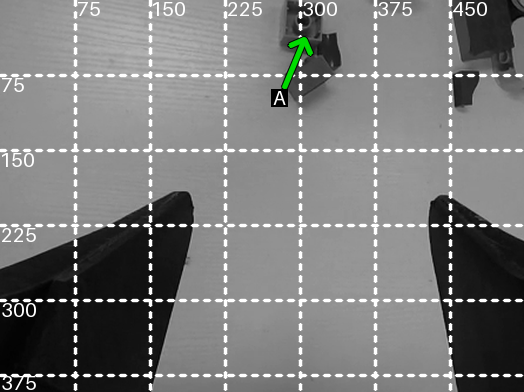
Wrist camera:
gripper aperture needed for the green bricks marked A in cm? 3.4 cm.
